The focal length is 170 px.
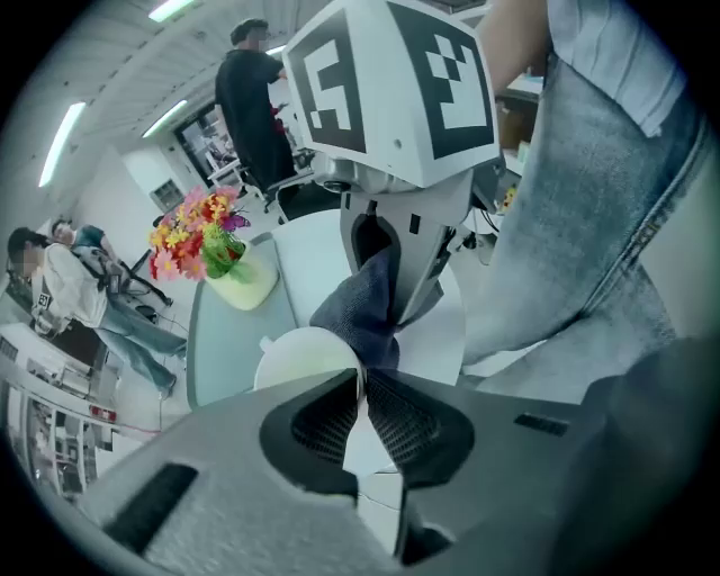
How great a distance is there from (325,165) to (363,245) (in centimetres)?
7.5

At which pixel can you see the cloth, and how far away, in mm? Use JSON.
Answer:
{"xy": [363, 303], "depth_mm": 117}

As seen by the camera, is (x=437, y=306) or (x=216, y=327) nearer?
(x=437, y=306)

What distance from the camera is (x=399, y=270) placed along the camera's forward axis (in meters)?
0.111

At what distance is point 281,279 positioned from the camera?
10.59 inches

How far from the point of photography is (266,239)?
0.363 metres

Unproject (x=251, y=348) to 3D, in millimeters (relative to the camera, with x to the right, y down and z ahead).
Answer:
(-162, 91, 220)

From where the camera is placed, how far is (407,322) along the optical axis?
0.472 ft

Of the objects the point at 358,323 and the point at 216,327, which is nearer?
the point at 358,323

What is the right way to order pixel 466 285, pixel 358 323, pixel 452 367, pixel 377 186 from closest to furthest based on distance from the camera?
pixel 377 186 → pixel 358 323 → pixel 452 367 → pixel 466 285

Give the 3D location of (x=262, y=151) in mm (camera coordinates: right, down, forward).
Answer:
(-634, -884, 838)

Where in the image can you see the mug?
(296, 358)

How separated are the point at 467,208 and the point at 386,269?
0.071 m

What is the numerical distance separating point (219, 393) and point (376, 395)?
253 mm

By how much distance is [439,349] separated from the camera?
17.4cm

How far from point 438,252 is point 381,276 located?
0.046 metres

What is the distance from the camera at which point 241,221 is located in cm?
16.4

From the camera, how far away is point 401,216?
92 millimetres

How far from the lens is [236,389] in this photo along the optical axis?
7.36 inches
